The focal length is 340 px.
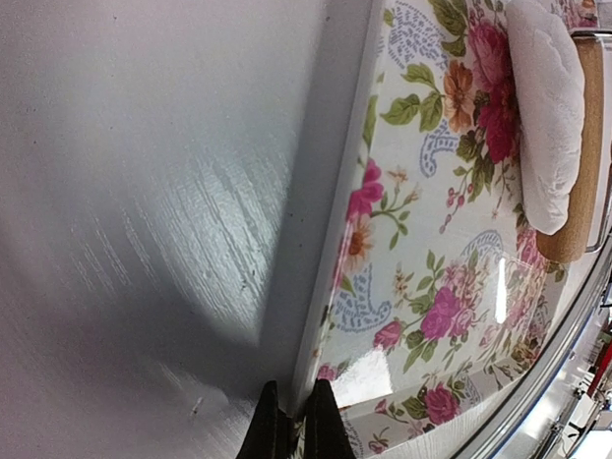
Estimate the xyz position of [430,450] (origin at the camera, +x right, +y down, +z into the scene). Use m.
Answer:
(0.085, 0.149, 0.182)

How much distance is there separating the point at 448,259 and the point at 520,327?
4.92 inches

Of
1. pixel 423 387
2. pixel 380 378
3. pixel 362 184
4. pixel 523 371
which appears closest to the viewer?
pixel 362 184

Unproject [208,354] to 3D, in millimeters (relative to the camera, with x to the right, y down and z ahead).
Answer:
(-26, 34, 83)

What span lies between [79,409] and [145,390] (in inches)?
0.82

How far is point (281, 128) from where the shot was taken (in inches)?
3.07

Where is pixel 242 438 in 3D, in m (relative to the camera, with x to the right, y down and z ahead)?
(-0.021, 0.071, 0.097)

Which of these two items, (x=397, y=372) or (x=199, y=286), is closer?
(x=199, y=286)

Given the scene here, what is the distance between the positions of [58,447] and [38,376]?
1.12 inches

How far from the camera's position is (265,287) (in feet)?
0.284

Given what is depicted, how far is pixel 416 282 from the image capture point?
0.371ft

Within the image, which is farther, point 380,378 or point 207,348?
point 380,378

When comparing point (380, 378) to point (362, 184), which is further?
point (380, 378)

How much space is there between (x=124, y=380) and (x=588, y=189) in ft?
0.634

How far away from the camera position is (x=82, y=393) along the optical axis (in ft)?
0.221

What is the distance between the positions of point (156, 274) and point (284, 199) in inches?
1.42

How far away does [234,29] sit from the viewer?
0.066 metres

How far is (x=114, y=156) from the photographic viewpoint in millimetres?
61

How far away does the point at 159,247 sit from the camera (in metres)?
0.071

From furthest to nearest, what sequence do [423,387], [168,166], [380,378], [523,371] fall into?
[523,371] → [423,387] → [380,378] → [168,166]

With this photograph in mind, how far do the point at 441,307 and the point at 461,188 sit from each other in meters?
0.048

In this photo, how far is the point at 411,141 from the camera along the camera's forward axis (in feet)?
0.310

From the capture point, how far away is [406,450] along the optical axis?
16.2 centimetres
